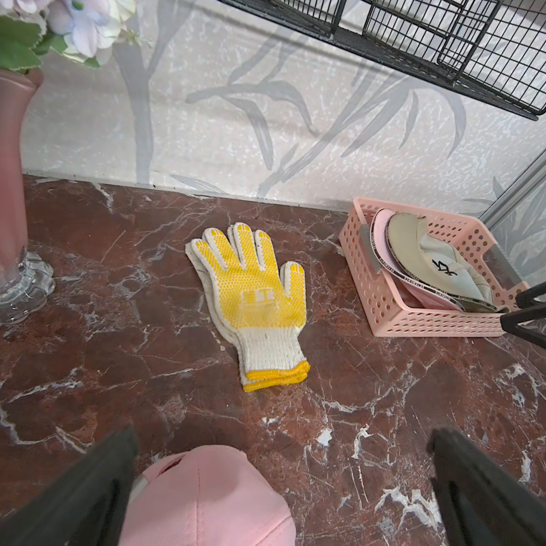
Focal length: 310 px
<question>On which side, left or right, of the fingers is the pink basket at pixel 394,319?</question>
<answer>Looks like right.</answer>
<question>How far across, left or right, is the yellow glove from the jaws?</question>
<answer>0.04 m to the left to line up with the yellow glove.</answer>
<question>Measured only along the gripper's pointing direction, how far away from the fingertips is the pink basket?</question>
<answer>0.27 m from the fingertips.</answer>
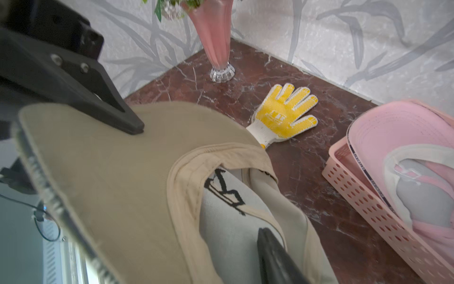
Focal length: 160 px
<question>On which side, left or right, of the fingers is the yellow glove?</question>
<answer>Looks like right.</answer>
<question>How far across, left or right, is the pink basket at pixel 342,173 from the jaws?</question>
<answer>0.21 m to the right to line up with the pink basket.</answer>
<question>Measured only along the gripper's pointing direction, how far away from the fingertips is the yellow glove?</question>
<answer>0.33 m from the fingertips.</answer>
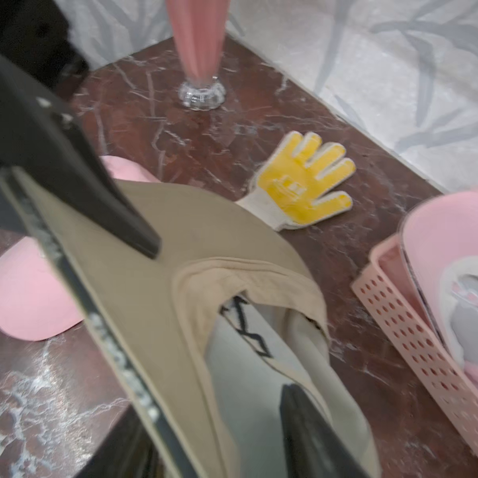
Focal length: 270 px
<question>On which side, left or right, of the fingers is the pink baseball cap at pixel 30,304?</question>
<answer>Looks like left.</answer>
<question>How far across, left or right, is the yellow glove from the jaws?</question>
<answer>0.14 m to the right to line up with the yellow glove.</answer>
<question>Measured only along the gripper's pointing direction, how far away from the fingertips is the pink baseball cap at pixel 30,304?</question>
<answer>0.21 m from the fingertips.</answer>
